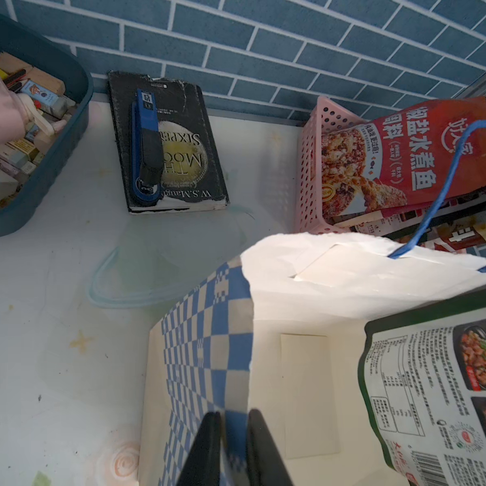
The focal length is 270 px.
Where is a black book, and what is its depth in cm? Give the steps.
Location: (194, 189)
Edges: (157, 78), (179, 210)
Span in pixels = √((179 - 157)² + (210 - 78)²) = 134 px
Actual span ≈ 21.1 cm
Depth = focal length × actual span / span in pixels = 270 × 21.1 / 134 = 42.5 cm
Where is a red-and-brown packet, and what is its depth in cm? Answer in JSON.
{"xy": [385, 159], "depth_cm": 43.1}
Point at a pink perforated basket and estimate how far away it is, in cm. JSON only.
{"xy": [329, 118], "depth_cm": 51.9}
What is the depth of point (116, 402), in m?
0.307
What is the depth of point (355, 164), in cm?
45.2
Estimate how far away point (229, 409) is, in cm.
8.7
